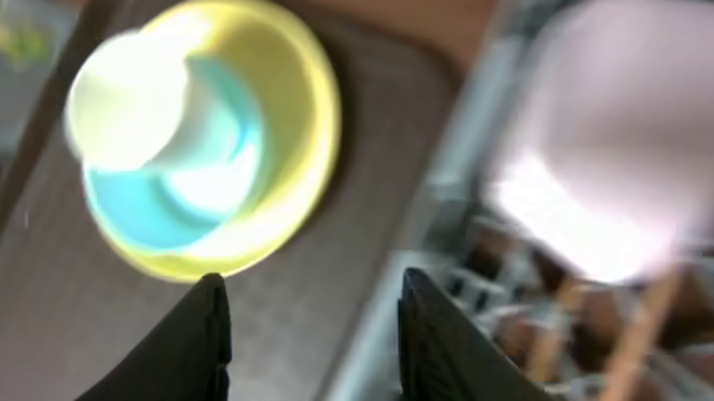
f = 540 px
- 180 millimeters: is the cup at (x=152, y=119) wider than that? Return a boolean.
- False
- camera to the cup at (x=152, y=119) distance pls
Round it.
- 28 centimeters
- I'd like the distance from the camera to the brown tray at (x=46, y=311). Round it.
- 38 centimeters
